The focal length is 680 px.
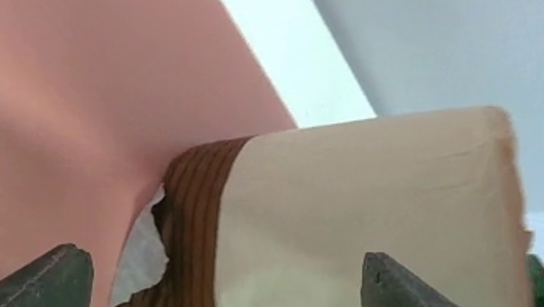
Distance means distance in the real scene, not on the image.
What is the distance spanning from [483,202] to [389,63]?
46.5cm

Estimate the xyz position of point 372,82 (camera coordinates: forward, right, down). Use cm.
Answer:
(62.5, 9.1, -6.4)

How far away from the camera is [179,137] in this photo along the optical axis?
260 millimetres

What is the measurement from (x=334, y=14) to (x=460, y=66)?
126 mm

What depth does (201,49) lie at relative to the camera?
28.5cm

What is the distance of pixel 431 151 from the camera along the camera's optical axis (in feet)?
0.515

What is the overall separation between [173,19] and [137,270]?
0.107 m

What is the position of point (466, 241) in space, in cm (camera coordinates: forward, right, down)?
(14.7, 4.2, 1.9)

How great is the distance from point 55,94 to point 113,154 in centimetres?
3.2

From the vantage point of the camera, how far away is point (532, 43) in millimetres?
558

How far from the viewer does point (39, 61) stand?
0.190m

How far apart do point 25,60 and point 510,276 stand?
0.135m

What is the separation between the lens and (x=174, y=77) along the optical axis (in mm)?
261

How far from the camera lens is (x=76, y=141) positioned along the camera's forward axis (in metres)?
0.202

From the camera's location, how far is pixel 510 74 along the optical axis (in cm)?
59.3

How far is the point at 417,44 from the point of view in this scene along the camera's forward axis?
0.574m

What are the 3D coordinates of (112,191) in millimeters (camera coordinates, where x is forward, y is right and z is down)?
(216, -52, 12)

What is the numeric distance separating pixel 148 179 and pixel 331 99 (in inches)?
12.37
